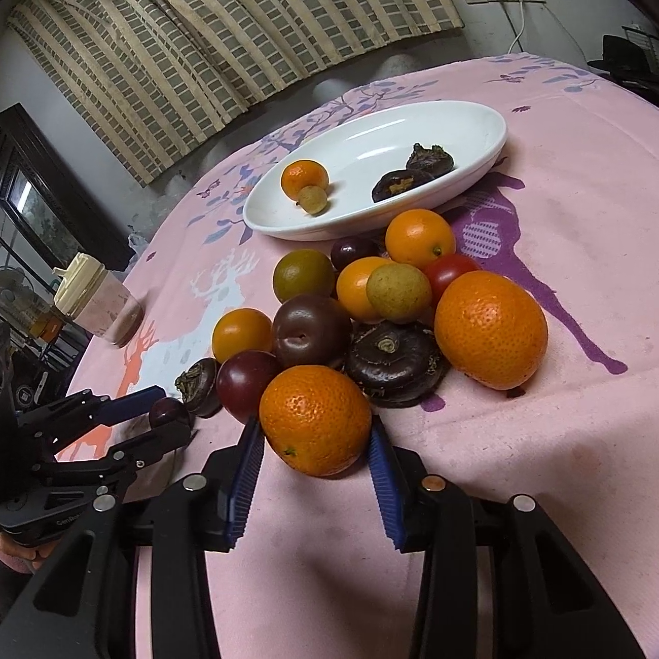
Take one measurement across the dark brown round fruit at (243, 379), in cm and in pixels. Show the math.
True size ≈ 3.3 cm
Opposite edges: (227, 410), (260, 351)
Apparent size = √((260 − 227)² + (410 − 351)²) = 68 px
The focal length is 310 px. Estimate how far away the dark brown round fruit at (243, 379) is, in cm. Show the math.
Depth = focal length × true size ÷ apparent size = 310 × 3.3 ÷ 68 = 15.0 cm
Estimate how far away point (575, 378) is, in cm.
9.1
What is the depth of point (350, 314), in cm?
15.0
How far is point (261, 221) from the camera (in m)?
0.258
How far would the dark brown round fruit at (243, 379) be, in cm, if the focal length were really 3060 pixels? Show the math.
Depth = focal length × true size ÷ apparent size = 3060 × 3.3 ÷ 68 = 148.5 cm
